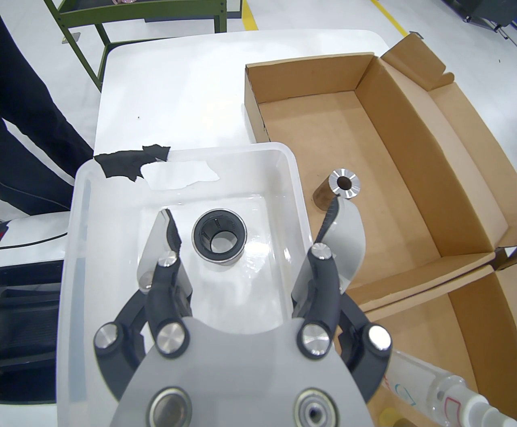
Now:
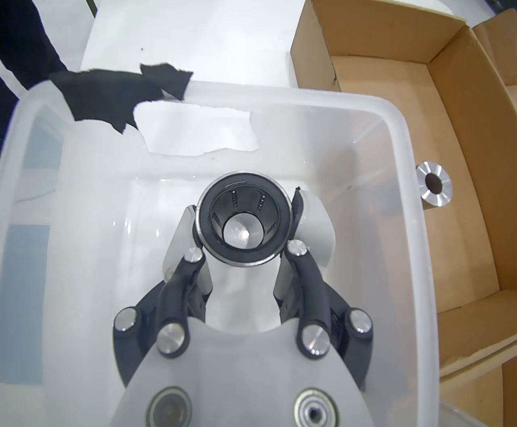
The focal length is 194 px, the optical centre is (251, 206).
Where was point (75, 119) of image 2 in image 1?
[106, 176]
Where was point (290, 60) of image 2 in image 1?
[244, 109]
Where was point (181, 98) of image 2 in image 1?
[165, 160]
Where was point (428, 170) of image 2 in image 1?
[337, 175]
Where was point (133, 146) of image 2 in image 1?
[141, 187]
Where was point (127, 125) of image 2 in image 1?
[137, 177]
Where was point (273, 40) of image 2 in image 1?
[232, 96]
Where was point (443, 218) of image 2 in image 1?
[374, 205]
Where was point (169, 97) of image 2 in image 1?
[159, 160]
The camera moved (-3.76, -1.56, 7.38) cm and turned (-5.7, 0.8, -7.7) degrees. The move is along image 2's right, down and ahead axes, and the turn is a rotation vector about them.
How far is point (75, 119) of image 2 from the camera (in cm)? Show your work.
Match in image 1: (106, 176)
Lens distortion: too large to triangulate
Estimated depth ≈ 10.4 cm
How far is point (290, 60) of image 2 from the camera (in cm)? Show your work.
Match in image 1: (244, 109)
Lens distortion: too large to triangulate
Estimated depth ≈ 22.3 cm
